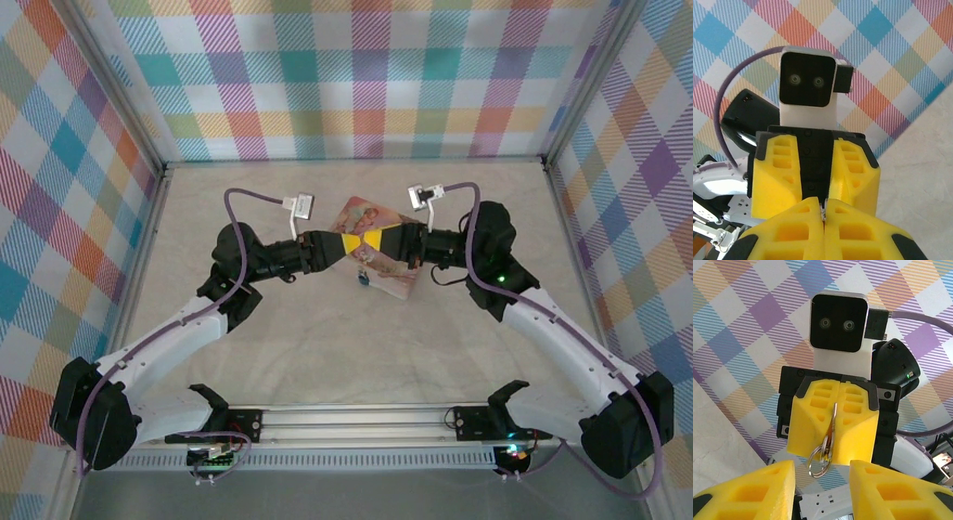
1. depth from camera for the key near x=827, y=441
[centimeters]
10.0
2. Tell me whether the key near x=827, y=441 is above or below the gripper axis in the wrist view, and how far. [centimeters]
up by 0.7
